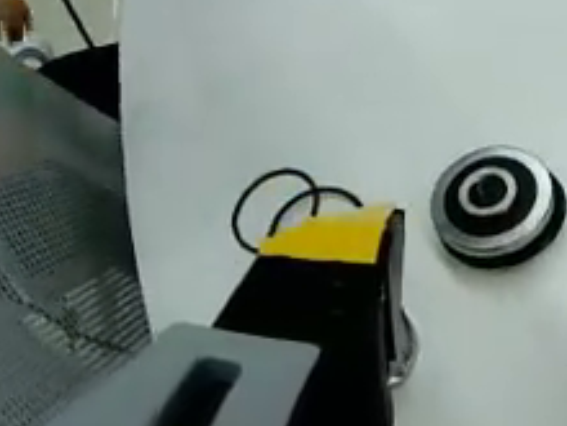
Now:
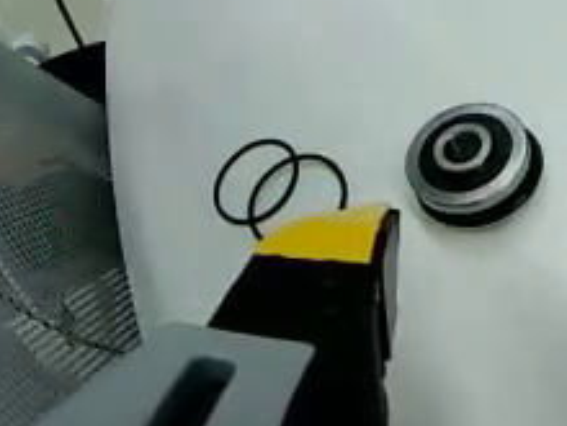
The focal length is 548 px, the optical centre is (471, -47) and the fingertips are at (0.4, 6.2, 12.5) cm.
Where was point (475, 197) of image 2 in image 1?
[499, 242]
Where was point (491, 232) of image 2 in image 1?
[513, 275]
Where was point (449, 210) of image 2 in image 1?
[473, 253]
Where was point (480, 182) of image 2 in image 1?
[505, 227]
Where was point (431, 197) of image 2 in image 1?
[455, 239]
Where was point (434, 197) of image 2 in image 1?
[458, 239]
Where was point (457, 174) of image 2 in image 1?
[482, 218]
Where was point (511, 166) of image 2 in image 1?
[535, 212]
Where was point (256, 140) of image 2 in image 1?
[276, 169]
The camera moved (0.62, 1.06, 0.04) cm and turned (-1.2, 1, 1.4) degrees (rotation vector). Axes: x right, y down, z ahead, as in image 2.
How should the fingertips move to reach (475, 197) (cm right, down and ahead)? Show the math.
In image 1: (499, 242)
Lens distortion: too large to triangulate
Depth ≈ 15.4 cm
Right of the camera ≈ 0.1 cm
Down from the camera ≈ 7.4 cm
Offset = (right, down, depth) − fingertips = (0.1, 7.4, 15.4) − (0.4, 6.2, 12.5) = (-0.3, 1.2, 2.9) cm
Between the fingers? no
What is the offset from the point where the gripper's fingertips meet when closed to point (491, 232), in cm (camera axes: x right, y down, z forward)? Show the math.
In image 1: (513, 275)
Lens distortion: too large to triangulate
Depth ≈ 16.0 cm
Right of the camera ≈ 0.6 cm
Down from the camera ≈ 8.9 cm
Offset = (right, down, depth) − fingertips = (0.6, 8.9, 16.0) − (0.4, 6.2, 12.5) = (0.2, 2.7, 3.5) cm
Between the fingers? no
